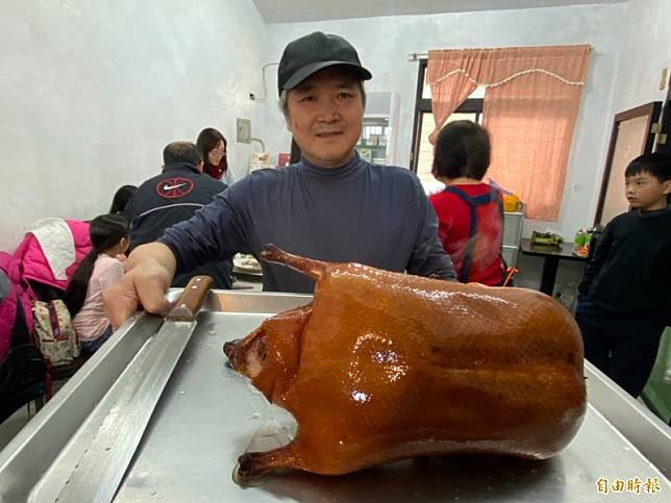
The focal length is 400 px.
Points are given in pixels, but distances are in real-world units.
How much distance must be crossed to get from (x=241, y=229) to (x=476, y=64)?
12.5 feet

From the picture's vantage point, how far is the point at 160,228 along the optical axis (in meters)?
1.97

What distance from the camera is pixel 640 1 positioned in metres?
3.21

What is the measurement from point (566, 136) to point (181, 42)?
3.54 metres

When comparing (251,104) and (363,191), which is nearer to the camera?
(363,191)

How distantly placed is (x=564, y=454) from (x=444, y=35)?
14.8 ft

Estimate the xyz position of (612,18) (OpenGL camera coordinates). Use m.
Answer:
(2.53, 2.13, -3.63)

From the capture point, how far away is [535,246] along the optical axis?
375cm

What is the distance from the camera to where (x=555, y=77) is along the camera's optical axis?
3.75m

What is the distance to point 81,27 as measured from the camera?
2.22 metres

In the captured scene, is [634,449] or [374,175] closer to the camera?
[634,449]

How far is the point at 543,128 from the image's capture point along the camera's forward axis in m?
3.86

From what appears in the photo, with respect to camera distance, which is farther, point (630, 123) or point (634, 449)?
point (630, 123)

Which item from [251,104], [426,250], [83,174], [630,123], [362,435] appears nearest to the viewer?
[362,435]

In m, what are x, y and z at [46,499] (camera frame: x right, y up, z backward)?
(-0.25, -0.21, -0.34)

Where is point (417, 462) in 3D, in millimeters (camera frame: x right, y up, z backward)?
(86, -223, -420)

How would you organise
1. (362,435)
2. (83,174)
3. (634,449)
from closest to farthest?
(362,435)
(634,449)
(83,174)

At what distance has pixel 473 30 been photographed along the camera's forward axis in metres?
4.01

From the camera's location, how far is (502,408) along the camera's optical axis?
38cm

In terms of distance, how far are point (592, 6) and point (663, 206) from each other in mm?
2771

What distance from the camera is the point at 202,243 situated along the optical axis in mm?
944

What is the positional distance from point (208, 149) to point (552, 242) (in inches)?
124

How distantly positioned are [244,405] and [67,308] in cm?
178
